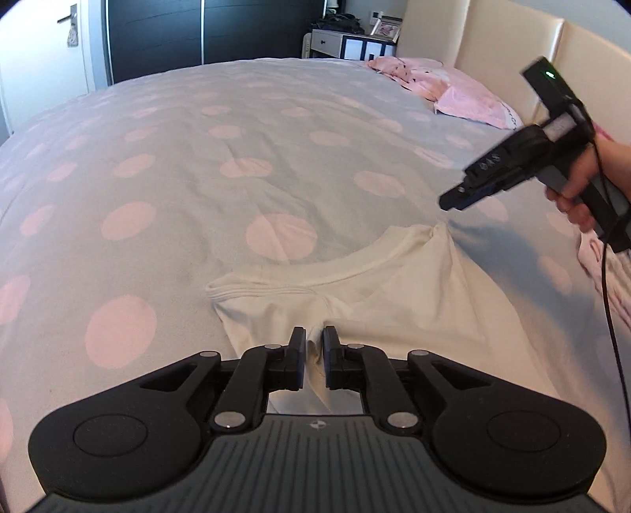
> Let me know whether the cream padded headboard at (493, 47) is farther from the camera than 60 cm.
Yep
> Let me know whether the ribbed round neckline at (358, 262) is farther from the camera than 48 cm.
Nope
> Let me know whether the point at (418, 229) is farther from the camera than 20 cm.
Yep
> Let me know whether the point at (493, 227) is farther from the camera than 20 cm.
Yep
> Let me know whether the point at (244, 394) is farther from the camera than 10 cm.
Nope
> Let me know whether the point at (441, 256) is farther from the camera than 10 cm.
Yep
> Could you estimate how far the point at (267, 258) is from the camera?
27 cm
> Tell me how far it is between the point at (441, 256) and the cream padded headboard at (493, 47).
119 cm
